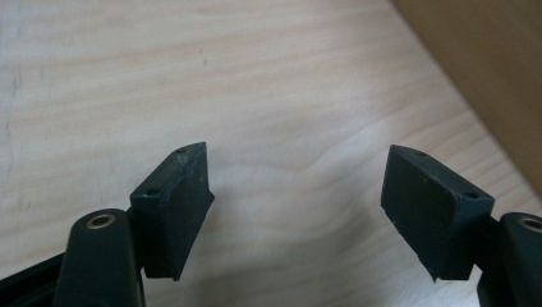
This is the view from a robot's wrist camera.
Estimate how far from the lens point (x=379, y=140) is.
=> 125 mm
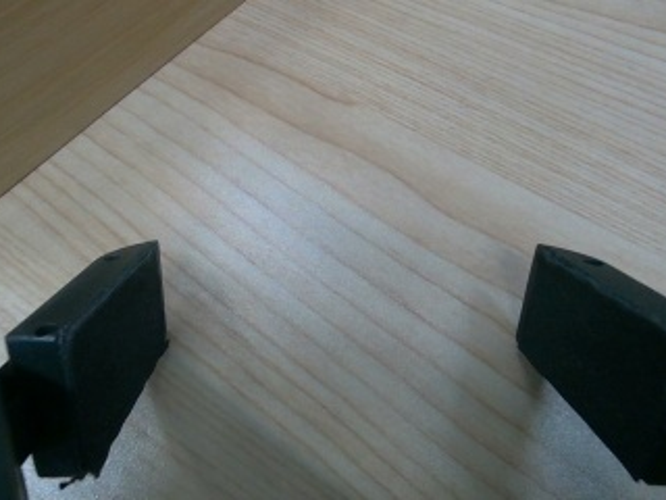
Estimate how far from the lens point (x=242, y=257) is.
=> 109 mm
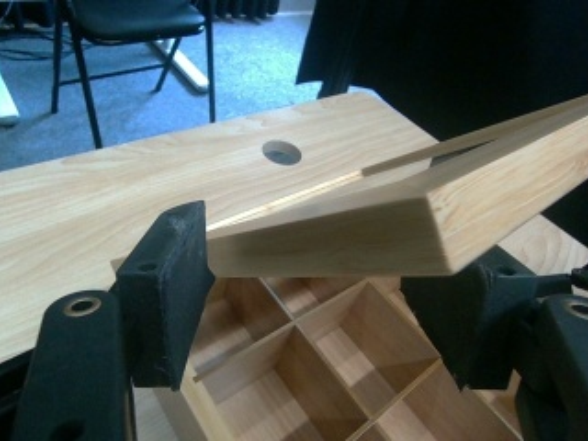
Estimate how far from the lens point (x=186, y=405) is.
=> 204 mm
